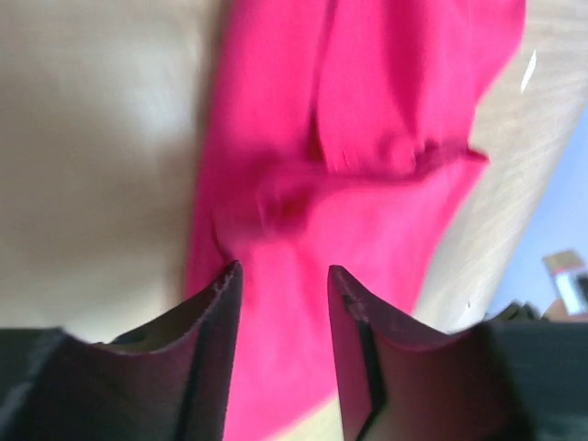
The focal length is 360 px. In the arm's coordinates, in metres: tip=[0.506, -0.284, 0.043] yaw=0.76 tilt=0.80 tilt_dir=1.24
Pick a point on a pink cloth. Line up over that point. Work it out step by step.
Pink cloth: pixel (340, 161)
Where the gripper would land: (267, 253)
Error right in the picture: about 0.049 m
Error up in the picture: about 0.029 m
Picture right, in the arm's axes = (cos(yaw), sin(yaw)) = (cos(0.76), sin(0.76)) = (0.725, 0.689)
Picture up, in the arm's axes = (-sin(yaw), cos(yaw)) = (-0.689, 0.725)
Move = error right * picture right + error up * picture up = 0.049 * (0.725, 0.689) + 0.029 * (-0.689, 0.725) = (0.016, 0.055) m
Goal = tip + move = (0.506, -0.284) + (0.016, 0.055) = (0.522, -0.229) m
Distance to move = sqrt(0.016^2 + 0.055^2) = 0.057 m
Lined up to begin with (within 0.02 m)? 0.057 >= 0.02, so no
